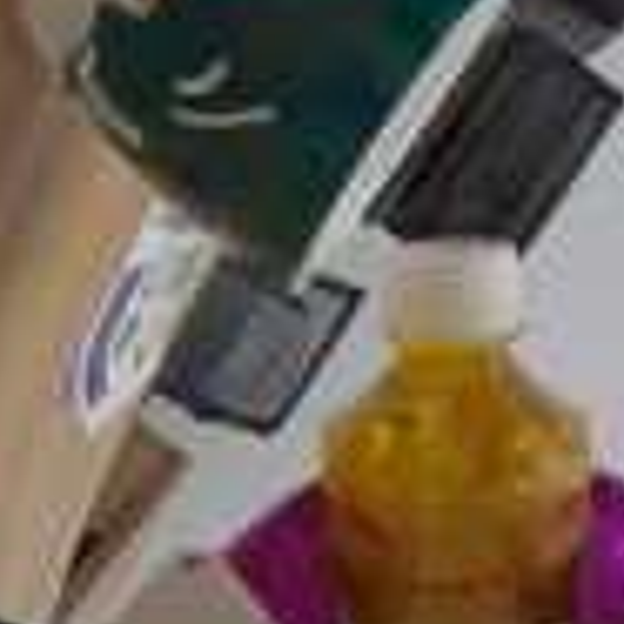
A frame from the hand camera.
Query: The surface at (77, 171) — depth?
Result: About 19.7 cm.
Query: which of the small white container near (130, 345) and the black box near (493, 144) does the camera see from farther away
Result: The small white container.
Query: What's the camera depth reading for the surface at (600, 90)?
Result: About 25.2 cm.
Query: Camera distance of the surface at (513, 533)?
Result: About 9.2 cm.
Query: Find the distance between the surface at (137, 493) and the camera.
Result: About 118.7 cm.
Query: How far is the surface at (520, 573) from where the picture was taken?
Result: About 9.5 cm.
